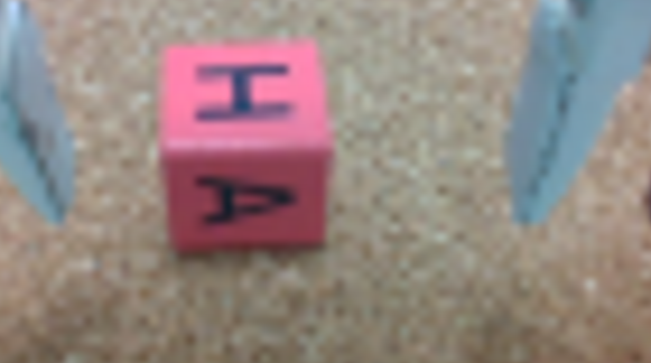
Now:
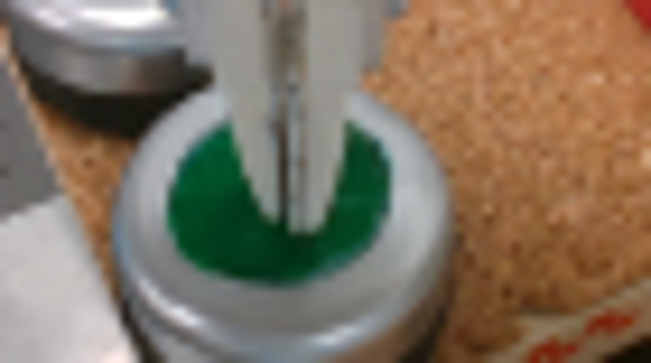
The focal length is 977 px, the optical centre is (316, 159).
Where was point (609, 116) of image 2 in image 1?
[63, 308]
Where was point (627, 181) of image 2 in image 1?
out of view
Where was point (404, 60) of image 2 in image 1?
out of view
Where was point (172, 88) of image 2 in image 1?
out of view
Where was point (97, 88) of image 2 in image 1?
out of view
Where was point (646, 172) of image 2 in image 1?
out of view
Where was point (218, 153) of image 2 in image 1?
out of view
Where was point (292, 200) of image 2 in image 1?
out of view
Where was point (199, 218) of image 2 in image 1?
out of view
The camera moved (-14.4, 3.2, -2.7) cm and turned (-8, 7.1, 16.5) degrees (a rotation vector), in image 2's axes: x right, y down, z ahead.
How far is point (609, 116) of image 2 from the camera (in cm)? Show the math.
Same point in image 1: (63, 308)
Lens distortion: small
Without the rotation = (63, 308) rotated by (8, -7.1, -16.5) degrees = (-29, 260)
Shift in x = -29 − 609 = -638 px
Pixels from centre = -29 − 316 = -345 px
Depth = (focal length × move right − pixels from centre × move ahead) ÷ shift = (977 × (-14.4) − (-345) × (-2.7)) ÷ (-638) = (-14068.8 − 931.5) ÷ (-638) = -15000.3 ÷ (-638) = 23.5 cm
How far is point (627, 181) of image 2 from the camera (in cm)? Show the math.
Same point in image 1: out of view, so can't triangulate
Depth ≈ 22.7 cm
